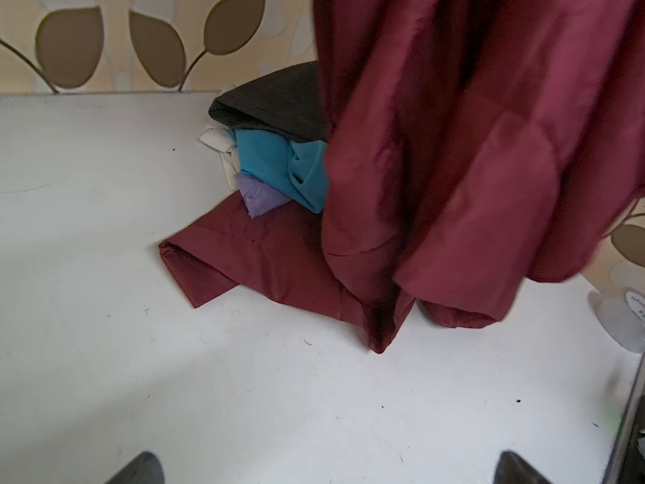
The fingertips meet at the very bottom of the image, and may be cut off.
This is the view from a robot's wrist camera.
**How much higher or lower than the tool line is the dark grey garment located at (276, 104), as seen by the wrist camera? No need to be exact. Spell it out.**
Up three inches

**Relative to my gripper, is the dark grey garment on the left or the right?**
Left

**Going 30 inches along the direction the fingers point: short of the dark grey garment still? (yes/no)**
No

